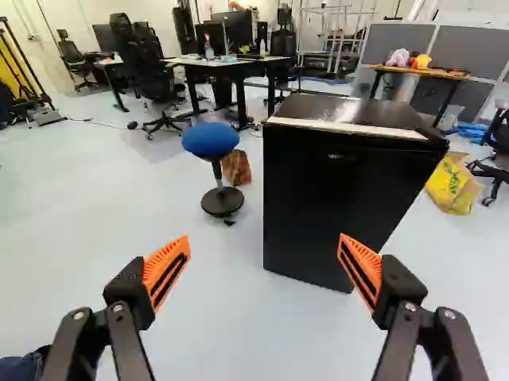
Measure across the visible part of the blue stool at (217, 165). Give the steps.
Real size ≈ 57.9 cm
Edges: (205, 122), (232, 212)
Size in pixels = sqrt((232 - 205)^2 + (212 - 122)^2) = 94 px
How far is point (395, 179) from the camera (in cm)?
51.6
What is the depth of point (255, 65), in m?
1.93
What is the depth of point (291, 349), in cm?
77.7
